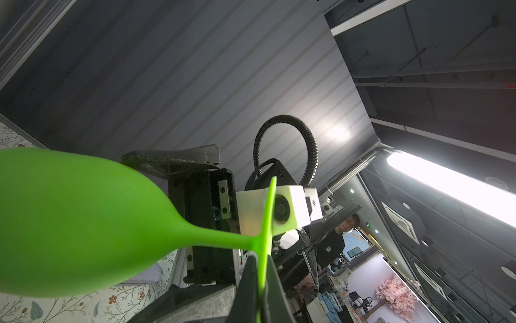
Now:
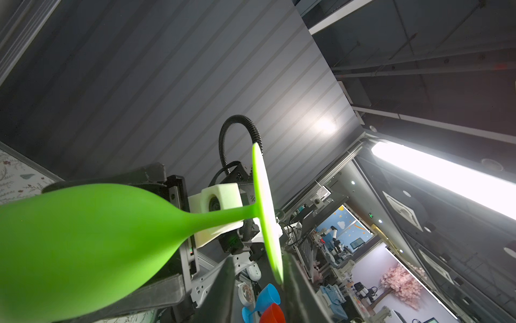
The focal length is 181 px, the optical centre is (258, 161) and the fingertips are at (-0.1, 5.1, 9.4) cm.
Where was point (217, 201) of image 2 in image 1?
[285, 202]
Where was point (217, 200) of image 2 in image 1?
[286, 201]
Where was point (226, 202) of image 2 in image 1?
[296, 205]
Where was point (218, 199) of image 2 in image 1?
[287, 200]
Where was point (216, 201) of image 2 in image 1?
[282, 202]
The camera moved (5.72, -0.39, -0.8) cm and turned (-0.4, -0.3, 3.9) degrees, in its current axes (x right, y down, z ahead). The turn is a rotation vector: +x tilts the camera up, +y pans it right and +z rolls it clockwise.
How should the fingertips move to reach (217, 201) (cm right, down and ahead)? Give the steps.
Match in image 1: (285, 202)
Lens distortion: small
Without the rotation = (285, 202) rotated by (0.4, 0.3, -3.9) degrees = (289, 199)
Parallax in x = 289 − 217 = 72 px
Pixels from centre = 289 − 258 = 31 px
Depth = (focal length × move right − pixels from centre × move ahead) / parallax = (181 × 5.72 − 31 × (-0.8)) / 72 = (1035.32 − (-24.8)) / 72 = 1060.12 / 72 = 14.7 cm
Right of the camera ≈ -3.3 cm
Down from the camera ≈ 3.0 cm
From the fingertips = (right, down, depth) − fingertips = (-3.3, 3.0, 14.7) − (-0.1, 5.1, 9.4) = (-3.2, -2.1, 5.3) cm
If I closed now, would that point be between the fingertips? no
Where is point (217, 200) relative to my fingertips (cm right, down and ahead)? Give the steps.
Match in image 1: (286, 201)
Lens distortion: small
Without the rotation = (286, 201) rotated by (0.4, 0.3, -3.9) degrees = (290, 198)
Parallax in x = 290 − 217 = 73 px
Pixels from centre = 290 − 258 = 32 px
Depth = (focal length × move right − pixels from centre × move ahead) / parallax = (181 × 5.72 − 32 × (-0.8)) / 73 = (1035.32 − (-25.6)) / 73 = 1060.92 / 73 = 14.5 cm
Right of the camera ≈ -3.3 cm
Down from the camera ≈ 3.0 cm
From the fingertips = (right, down, depth) − fingertips = (-3.3, 3.0, 14.5) − (-0.1, 5.1, 9.4) = (-3.2, -2.1, 5.1) cm
If I closed now, would that point be between the fingertips? no
